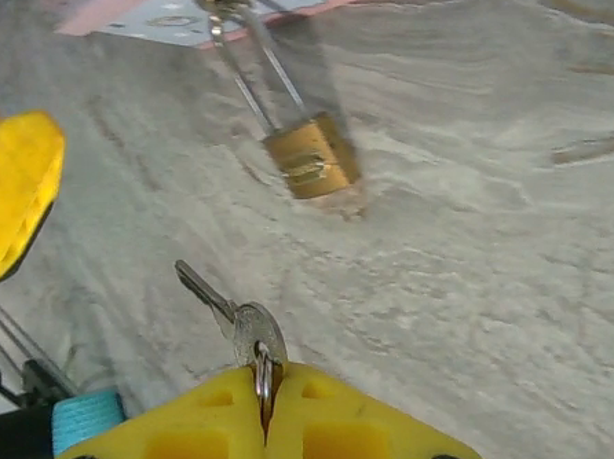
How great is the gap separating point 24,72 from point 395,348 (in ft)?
1.518

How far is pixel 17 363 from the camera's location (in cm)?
54.5

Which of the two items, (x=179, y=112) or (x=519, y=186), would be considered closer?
(x=519, y=186)

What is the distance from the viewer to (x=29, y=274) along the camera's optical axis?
1.623 ft

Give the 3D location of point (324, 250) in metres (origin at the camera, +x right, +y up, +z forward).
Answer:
(0.006, -0.008, 0.203)

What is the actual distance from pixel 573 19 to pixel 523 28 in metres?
0.012

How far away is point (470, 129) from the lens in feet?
0.513

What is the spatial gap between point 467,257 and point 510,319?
0.020m

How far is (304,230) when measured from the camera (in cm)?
21.0

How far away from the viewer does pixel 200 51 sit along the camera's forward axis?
256 mm

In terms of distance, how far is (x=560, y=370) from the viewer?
0.473 feet

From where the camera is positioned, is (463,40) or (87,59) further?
(87,59)

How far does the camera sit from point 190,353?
0.280m

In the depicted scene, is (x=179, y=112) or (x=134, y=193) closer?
(x=179, y=112)

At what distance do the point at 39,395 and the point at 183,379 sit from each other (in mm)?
242

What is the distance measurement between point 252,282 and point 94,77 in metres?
0.212

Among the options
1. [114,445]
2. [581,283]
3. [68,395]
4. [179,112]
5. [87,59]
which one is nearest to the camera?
[114,445]

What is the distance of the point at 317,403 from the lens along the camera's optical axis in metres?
0.080

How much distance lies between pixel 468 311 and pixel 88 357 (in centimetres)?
31.6

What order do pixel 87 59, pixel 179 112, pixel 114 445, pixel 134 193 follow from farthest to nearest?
1. pixel 87 59
2. pixel 134 193
3. pixel 179 112
4. pixel 114 445

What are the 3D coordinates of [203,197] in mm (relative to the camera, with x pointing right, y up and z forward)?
(-51, 16, 262)

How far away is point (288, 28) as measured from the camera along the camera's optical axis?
0.683 feet

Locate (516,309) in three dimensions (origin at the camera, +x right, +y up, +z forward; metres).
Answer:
(0.056, -0.021, 0.151)
